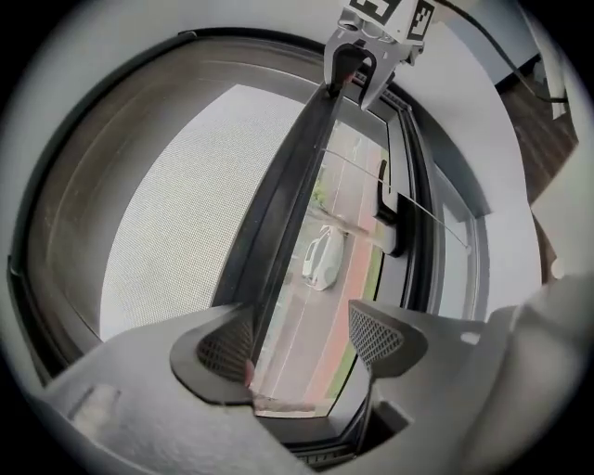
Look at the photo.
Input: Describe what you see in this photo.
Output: A wide, round camera view looks over a gripper's two grey jaws toward a window with a dark frame and a pale screen or shade on the left. Through the glass there is a street with a white car, a reddish strip and some greenery. Another grey gripper with black and white markers is at the top, near the window frame.
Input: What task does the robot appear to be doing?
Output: It seems to be using two grippers to handle a window, perhaps to open or close it.
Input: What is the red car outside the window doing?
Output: The car outside is white, not red.
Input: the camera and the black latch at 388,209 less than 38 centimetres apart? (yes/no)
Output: Yes.
